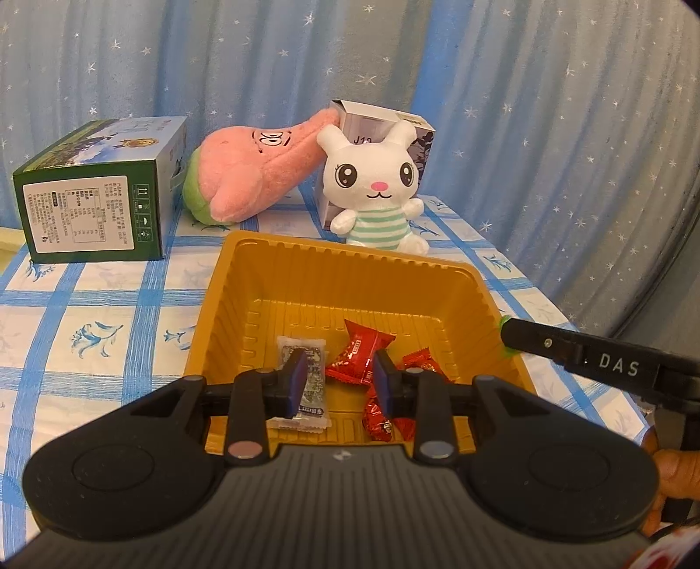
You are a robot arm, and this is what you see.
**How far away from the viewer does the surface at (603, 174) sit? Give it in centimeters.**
That's 69.9cm.

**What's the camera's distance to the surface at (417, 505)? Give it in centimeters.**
Close to 4.5cm.

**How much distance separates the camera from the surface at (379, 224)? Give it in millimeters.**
It's 395mm away.

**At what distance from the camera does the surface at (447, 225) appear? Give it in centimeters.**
It's about 61.0cm away.

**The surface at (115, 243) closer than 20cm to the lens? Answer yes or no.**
No

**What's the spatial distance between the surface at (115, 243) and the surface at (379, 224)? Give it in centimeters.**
Best guess: 32.4cm.

